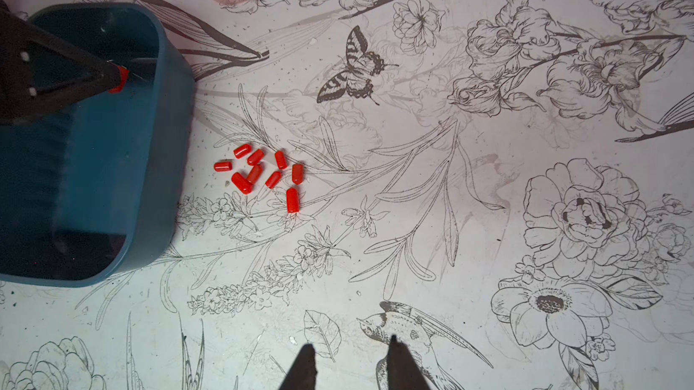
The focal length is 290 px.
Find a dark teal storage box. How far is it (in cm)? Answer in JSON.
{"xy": [77, 190], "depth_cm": 31.9}
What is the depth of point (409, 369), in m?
0.080
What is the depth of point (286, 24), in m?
0.323
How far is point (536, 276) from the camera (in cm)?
26.1
